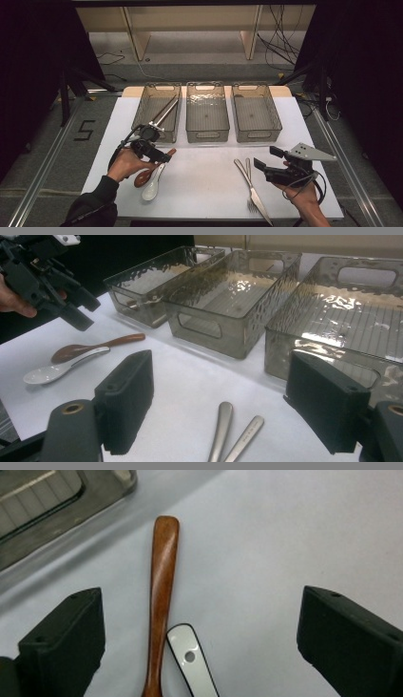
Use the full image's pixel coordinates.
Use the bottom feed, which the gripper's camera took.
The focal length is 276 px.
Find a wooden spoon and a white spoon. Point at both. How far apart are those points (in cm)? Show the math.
Wooden spoon: pixel (160, 622), depth ≈ 16.6 cm
White spoon: pixel (199, 675), depth ≈ 16.7 cm
Difference across the image ≈ 4.0 cm
Depth difference = 16.7 - 16.6 = 0.1 cm
Total distance = √(difference across the image² + depth difference²) = √(4.0² + 0.1²) = 4.0 cm
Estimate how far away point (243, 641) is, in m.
0.174
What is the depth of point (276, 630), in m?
0.177
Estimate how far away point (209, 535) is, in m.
0.182
